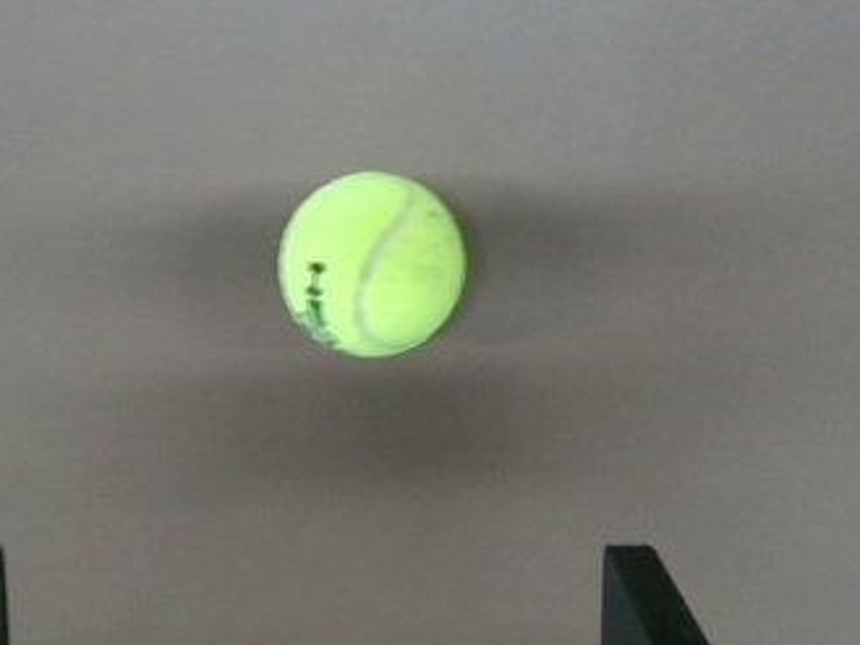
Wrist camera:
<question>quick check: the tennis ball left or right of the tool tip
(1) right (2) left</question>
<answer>(1)</answer>
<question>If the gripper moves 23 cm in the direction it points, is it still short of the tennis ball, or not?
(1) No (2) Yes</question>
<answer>(1)</answer>
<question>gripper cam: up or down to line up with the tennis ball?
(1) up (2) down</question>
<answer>(1)</answer>
